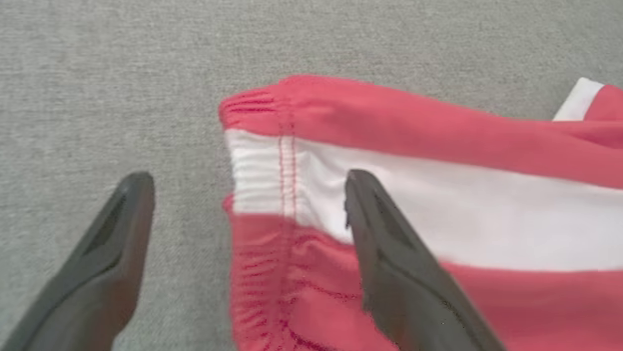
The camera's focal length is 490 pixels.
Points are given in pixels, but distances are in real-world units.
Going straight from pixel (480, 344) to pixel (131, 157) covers 12.4 cm.
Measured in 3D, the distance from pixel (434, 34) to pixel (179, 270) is 17.0 cm.
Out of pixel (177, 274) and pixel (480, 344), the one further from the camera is pixel (177, 274).
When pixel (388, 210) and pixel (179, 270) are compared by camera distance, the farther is pixel (179, 270).
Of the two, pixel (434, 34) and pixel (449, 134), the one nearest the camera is pixel (449, 134).
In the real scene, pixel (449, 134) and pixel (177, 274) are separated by 8.9 cm, point to point.
